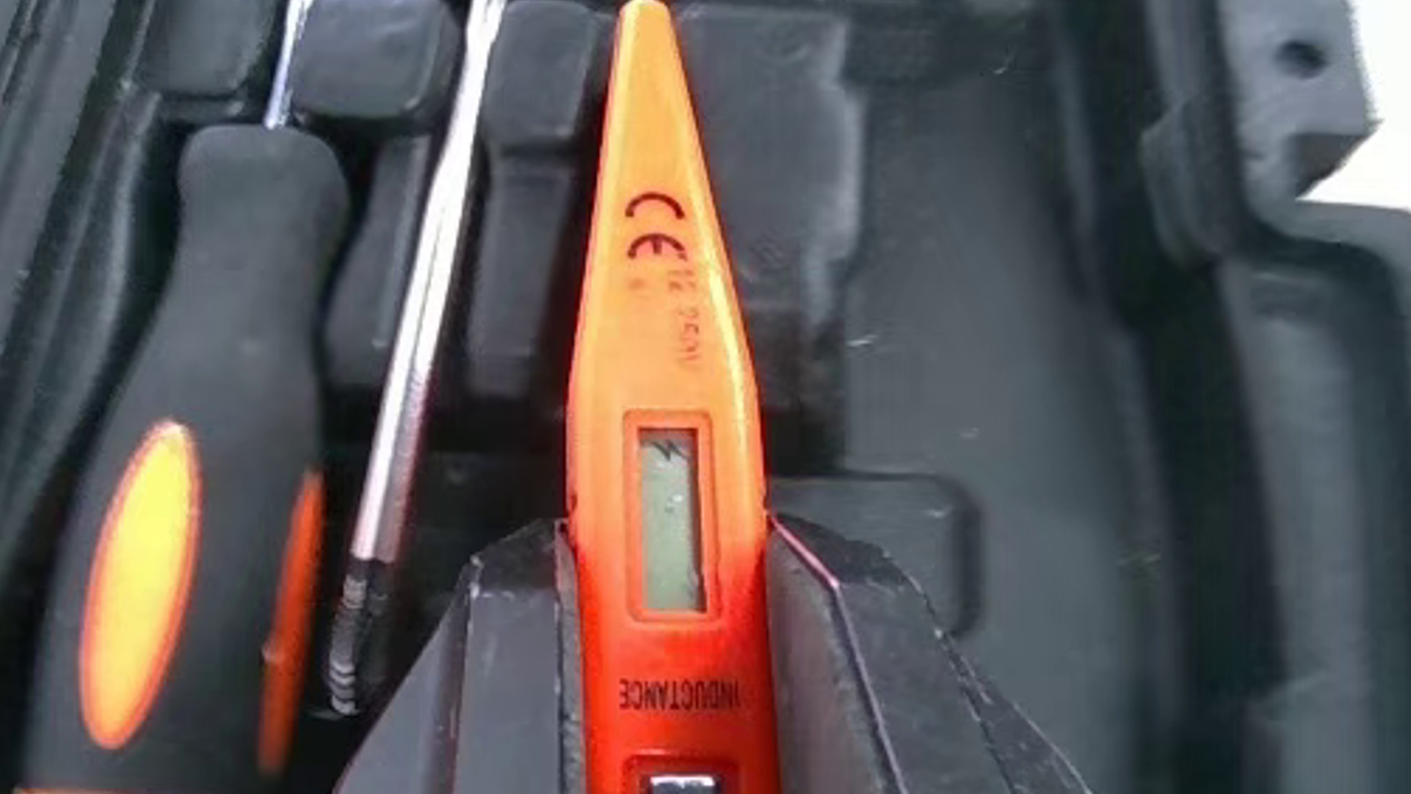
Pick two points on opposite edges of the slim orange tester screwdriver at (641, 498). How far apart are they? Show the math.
True size ≈ 1.6 cm
Edge pixels: (569, 501), (763, 494)
Apparent size = √((763 − 569)² + (501 − 494)²) = 194 px
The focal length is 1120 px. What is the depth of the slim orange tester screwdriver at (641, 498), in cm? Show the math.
Distance from the camera = focal length × true size / apparent size = 1120 × 1.6 / 194 = 9.2 cm
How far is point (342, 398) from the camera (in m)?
0.12
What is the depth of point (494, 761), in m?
0.07
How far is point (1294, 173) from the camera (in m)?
0.11
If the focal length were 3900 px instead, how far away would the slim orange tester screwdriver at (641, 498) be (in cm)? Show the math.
Distance from the camera = focal length × true size / apparent size = 3900 × 1.6 / 194 = 32.2 cm
